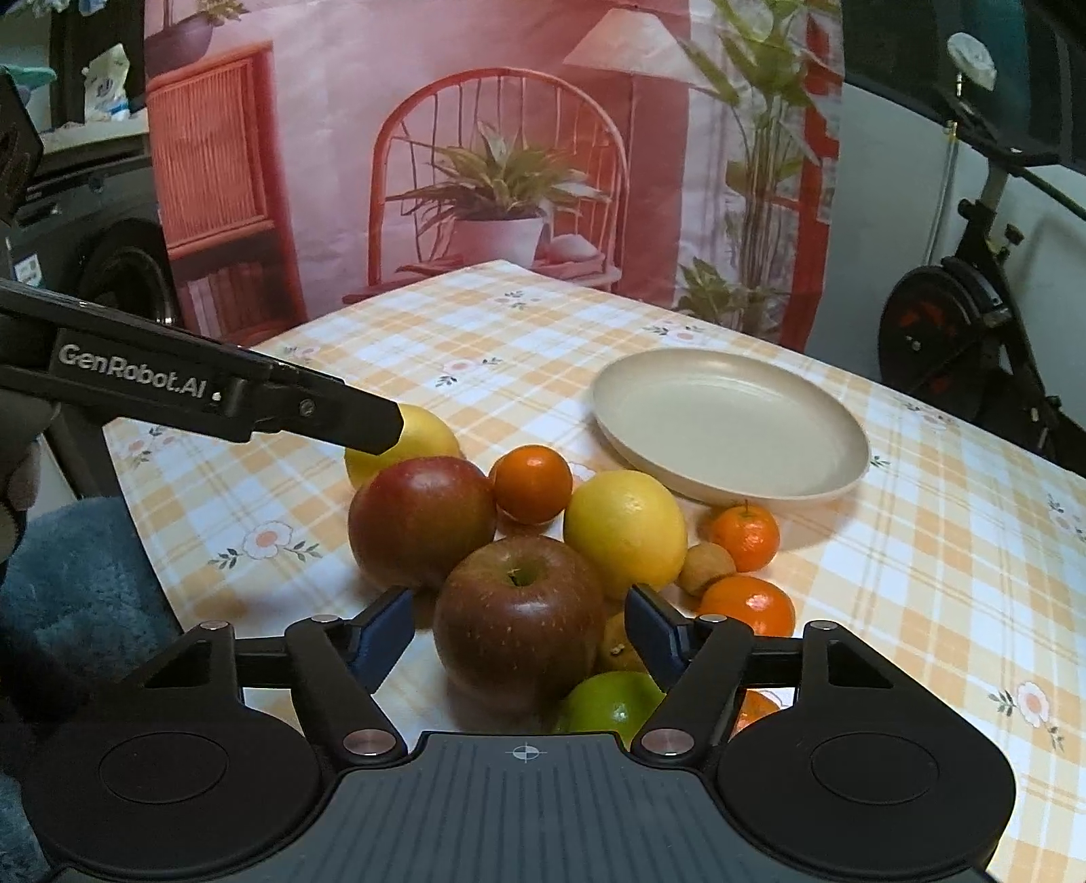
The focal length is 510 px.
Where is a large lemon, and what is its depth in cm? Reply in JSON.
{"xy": [624, 519], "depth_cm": 20.5}
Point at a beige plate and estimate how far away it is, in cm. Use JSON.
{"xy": [721, 427], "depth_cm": 33.7}
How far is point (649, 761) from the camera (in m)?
0.06
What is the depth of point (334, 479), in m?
0.30
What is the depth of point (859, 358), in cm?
133.2
